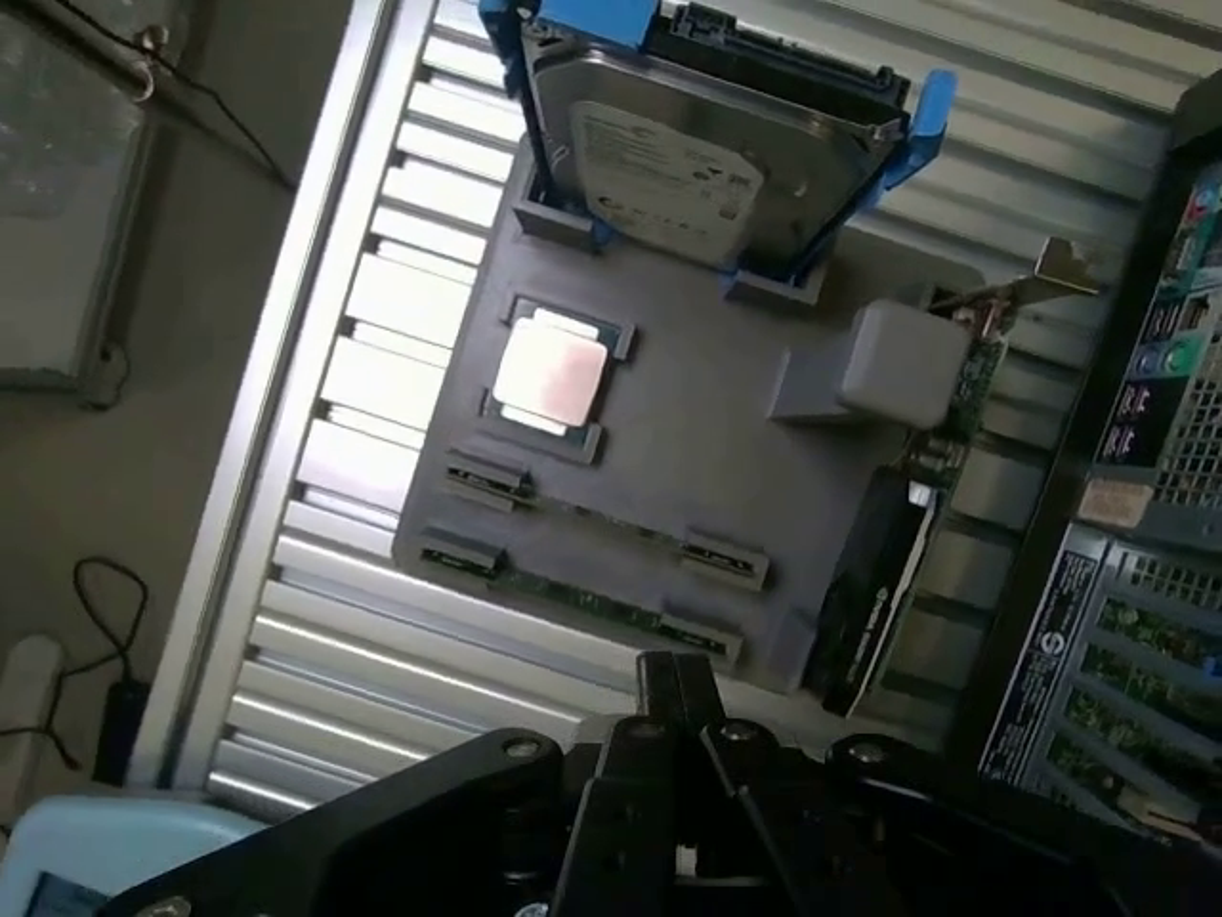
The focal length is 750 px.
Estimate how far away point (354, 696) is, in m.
0.353
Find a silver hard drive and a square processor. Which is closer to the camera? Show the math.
Silver hard drive: at (669, 161), depth: about 23.2 cm
Square processor: at (556, 369), depth: about 32.1 cm
Comparison: 23.2 < 32.1
Closer to the camera: silver hard drive
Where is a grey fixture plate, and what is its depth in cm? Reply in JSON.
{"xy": [669, 430], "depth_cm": 33.6}
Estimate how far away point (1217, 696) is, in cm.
24.4
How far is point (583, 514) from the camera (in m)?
0.338
